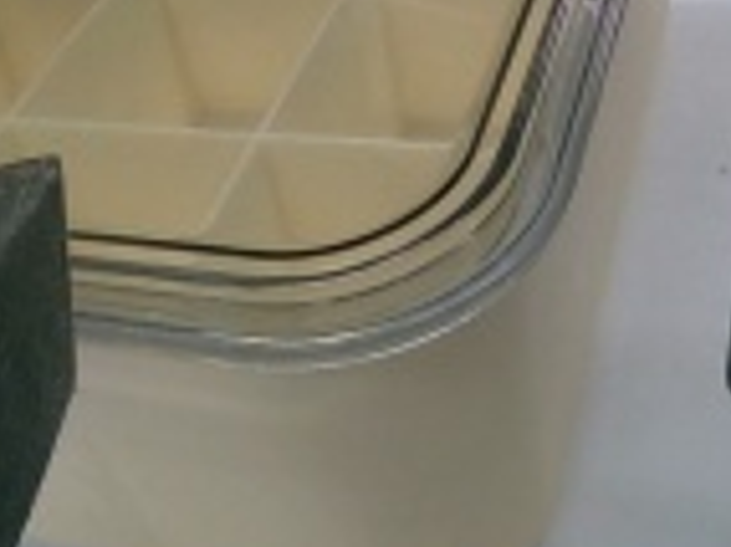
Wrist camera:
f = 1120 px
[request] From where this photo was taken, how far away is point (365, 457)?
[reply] Close to 5.6 inches.
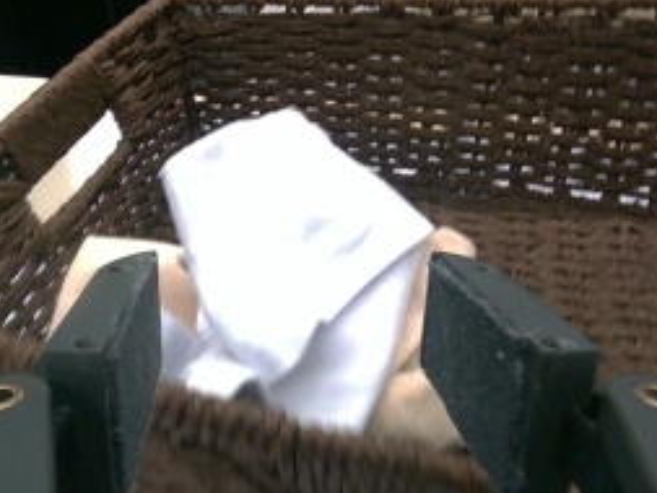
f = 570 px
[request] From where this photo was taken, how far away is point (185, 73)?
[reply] Close to 13.8 inches.
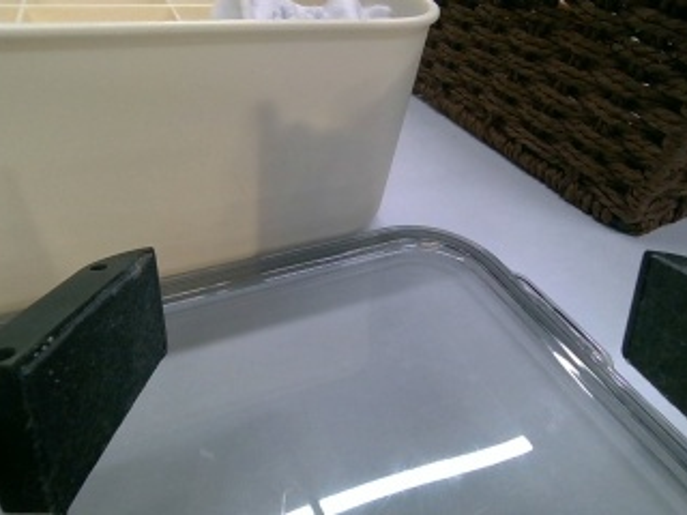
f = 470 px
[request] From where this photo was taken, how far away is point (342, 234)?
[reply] Close to 6.6 inches.
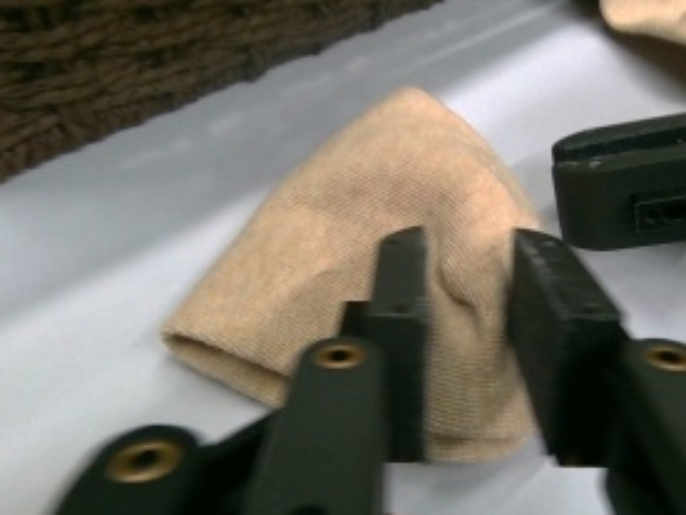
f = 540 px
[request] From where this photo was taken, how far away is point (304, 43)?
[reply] Close to 7.2 inches.
